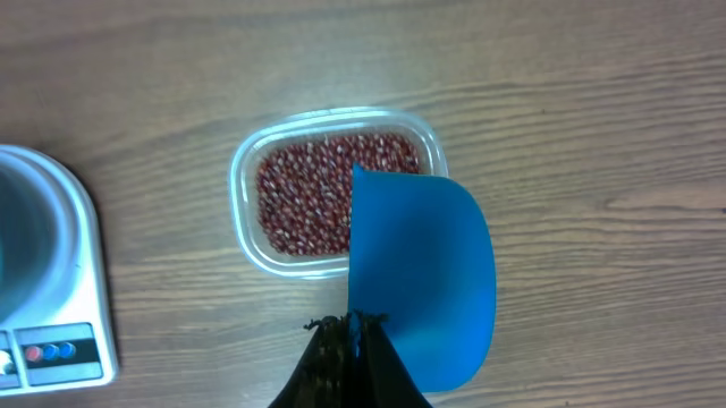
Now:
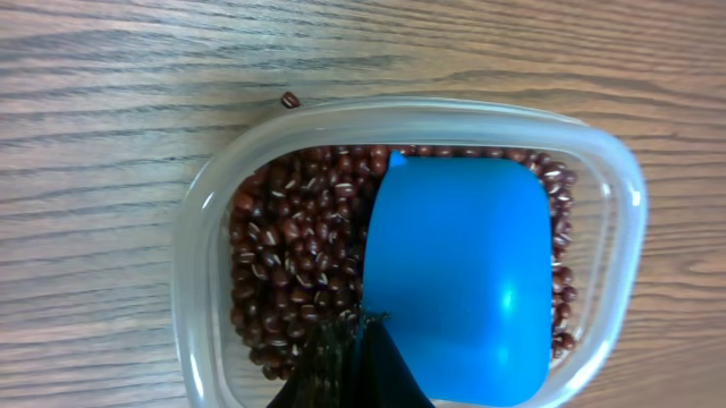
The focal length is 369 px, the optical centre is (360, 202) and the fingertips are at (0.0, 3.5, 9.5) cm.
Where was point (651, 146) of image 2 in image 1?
[527, 121]
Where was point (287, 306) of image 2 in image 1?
[281, 213]
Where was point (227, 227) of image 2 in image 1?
[253, 181]
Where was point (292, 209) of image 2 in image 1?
[281, 172]
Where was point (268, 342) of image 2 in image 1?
[275, 232]
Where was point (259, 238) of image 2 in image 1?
[268, 186]
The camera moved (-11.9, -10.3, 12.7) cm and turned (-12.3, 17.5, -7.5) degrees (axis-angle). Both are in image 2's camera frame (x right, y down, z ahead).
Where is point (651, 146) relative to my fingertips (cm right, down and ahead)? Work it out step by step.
Match in image 1: (527, 121)
Lens distortion: small
Corrected for the turn = (527, 121) rotated by (12.3, -17.5, 7.5) degrees = (424, 59)
Parallax in x = 424 − 651 = -227 px
Pixels from centre = 424 − 360 = 64 px
Depth = (focal length × move right − pixels from centre × move ahead) ÷ parallax = (369 × (-11.9) − 64 × 12.7) ÷ (-227) = (-4391.1 − 812.8) ÷ (-227) = -5203.9 ÷ (-227) = 22.9 cm
Right of the camera ≈ 18.3 cm
Down from the camera ≈ -3.5 cm
From the fingertips = (right, down, depth) − fingertips = (18.3, -3.5, 22.9) − (0.0, 3.5, 9.5) = (18.3, -7.0, 13.4) cm
Is that point where the fingertips would close? no
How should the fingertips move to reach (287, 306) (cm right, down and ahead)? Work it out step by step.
Match in image 1: (281, 213)
Lens distortion: small
Corrected for the turn = (281, 213) rotated by (12.3, -17.5, 7.5) degrees = (152, 109)
Parallax in y = 109 − 306 = -197 px
Pixels from centre = 109 − 202 = -93 px
Depth = (focal length × move down − pixels from centre × move ahead) ÷ parallax = (369 × (-10.3) − (-93) × 12.7) ÷ (-197) = (-3800.7 − (-1181.1)) ÷ (-197) = -2619.6 ÷ (-197) = 13.3 cm
Right of the camera = (x − centre x) × depth ÷ focal length = (287 − 360) × 13.3 ÷ 369 = -2.6 cm
Down from the camera = (y − centre y) × depth ÷ focal length = (306 − 202) × 13.3 ÷ 369 = 3.7 cm
From the fingertips = (right, down, depth) − fingertips = (-2.6, 3.7, 13.3) − (0.0, 3.5, 9.5) = (-2.6, 0.2, 3.8) cm
Is that point where the fingertips would close? no
